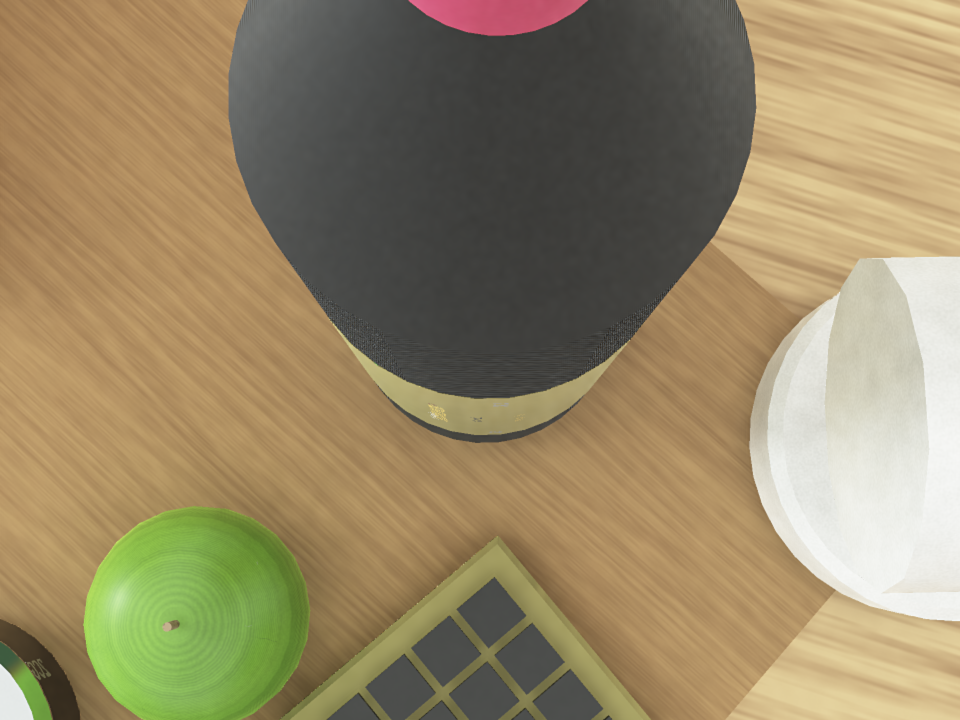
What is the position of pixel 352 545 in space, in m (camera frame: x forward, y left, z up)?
(0.436, 0.043, -0.062)

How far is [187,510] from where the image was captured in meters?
0.397

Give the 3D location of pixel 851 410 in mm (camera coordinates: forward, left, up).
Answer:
(352, -101, -14)

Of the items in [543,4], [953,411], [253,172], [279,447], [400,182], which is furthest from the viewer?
[279,447]

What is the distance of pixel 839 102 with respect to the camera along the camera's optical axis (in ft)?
1.498

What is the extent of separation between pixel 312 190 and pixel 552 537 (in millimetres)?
260

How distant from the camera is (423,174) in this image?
179 millimetres

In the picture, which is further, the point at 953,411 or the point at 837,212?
the point at 837,212

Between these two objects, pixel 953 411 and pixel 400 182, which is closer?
pixel 400 182

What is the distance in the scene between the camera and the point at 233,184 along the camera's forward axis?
45.2 centimetres

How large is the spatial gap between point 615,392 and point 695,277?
4.9cm

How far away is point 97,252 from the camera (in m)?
0.449

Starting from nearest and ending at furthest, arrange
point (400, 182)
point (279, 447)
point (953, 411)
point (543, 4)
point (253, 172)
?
point (543, 4), point (400, 182), point (253, 172), point (953, 411), point (279, 447)

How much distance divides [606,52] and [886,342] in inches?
7.08

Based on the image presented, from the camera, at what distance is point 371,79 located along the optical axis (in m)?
0.171

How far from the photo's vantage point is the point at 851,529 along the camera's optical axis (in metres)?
0.354

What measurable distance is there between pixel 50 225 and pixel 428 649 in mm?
196

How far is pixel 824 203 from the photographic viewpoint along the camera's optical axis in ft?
1.483

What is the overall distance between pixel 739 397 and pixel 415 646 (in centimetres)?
13.8

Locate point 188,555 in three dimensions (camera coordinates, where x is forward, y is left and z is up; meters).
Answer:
(0.378, 0.085, -0.057)

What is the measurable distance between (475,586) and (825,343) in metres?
0.136

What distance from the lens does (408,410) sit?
15.41 inches

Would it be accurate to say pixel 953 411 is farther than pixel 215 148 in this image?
No
